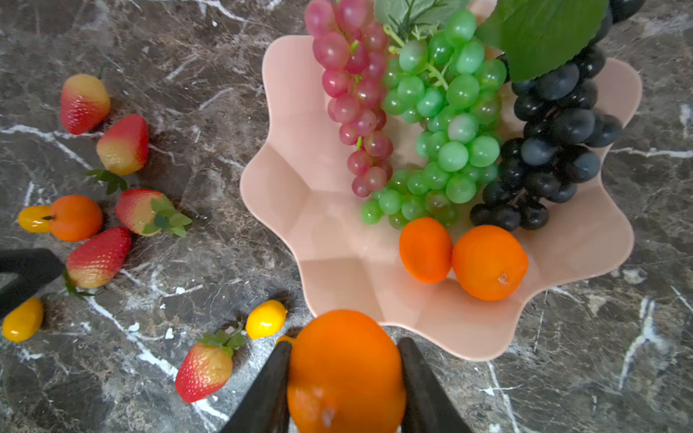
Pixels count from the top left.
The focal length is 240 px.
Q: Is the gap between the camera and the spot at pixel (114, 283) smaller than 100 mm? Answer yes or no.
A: No.
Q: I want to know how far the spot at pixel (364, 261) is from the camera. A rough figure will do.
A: 194 mm.
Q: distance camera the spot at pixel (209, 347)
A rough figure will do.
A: 202 mm.
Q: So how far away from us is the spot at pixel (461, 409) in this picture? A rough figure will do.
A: 200 mm.
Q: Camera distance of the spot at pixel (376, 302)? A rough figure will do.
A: 169 mm.
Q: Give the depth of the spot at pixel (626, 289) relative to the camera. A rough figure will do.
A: 196 mm.
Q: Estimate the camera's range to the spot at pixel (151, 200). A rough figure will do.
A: 219 mm.
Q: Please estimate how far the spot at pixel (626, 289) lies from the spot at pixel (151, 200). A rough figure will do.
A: 408 mm.
